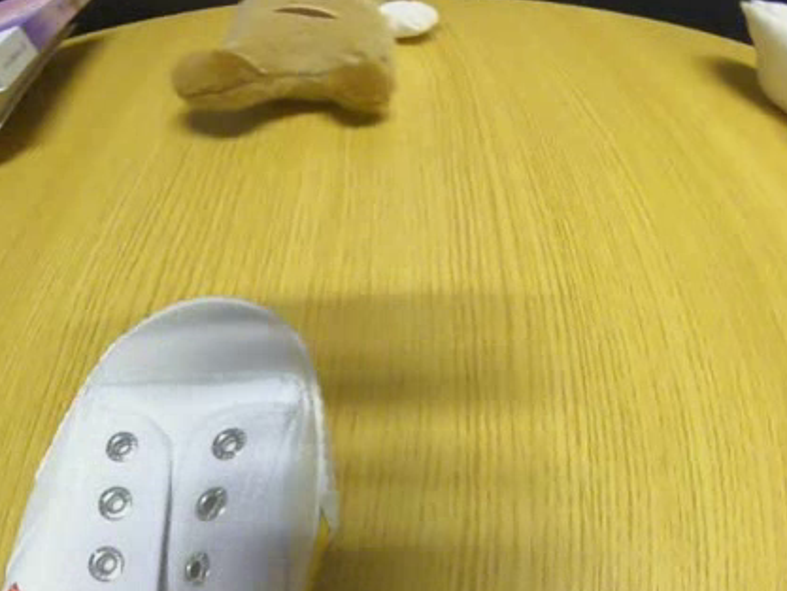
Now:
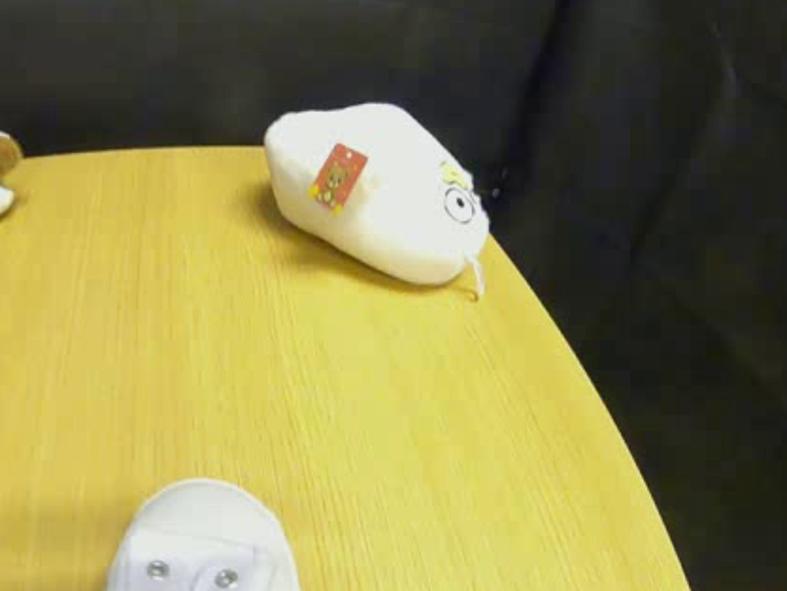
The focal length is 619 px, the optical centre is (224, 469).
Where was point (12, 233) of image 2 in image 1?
[449, 56]
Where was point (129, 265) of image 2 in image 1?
[634, 110]
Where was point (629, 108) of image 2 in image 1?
out of view
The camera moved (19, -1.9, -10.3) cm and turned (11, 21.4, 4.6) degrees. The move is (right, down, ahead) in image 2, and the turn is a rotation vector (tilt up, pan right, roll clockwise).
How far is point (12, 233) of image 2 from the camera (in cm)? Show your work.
Match in image 1: (449, 56)
Lens distortion: too large to triangulate
Estimated depth ≈ 50.7 cm
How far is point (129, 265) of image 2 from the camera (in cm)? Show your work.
Match in image 1: (634, 110)
Lens distortion: too large to triangulate
Estimated depth ≈ 46.4 cm
